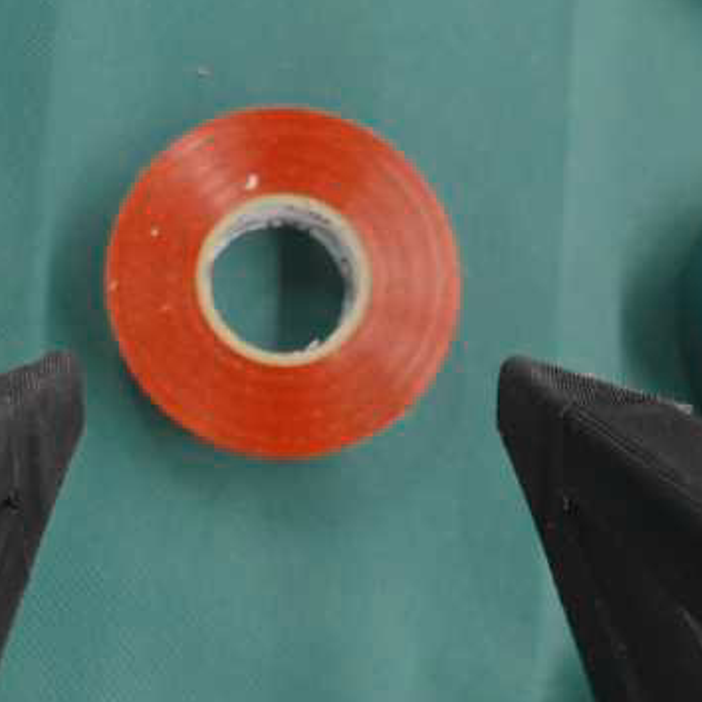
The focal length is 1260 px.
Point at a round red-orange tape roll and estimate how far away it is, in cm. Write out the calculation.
Position in the image: (248, 171)
Endpoints: (106, 283), (459, 283)
Span in the image = 459 - 106 = 353 px
Actual span ≈ 7.4 cm
Distance from the camera = focal length × actual span / span in the image = 1260 × 7.4 / 353 = 26.4 cm
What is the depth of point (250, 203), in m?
0.267
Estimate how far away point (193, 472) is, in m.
0.273
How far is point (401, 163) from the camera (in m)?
0.271
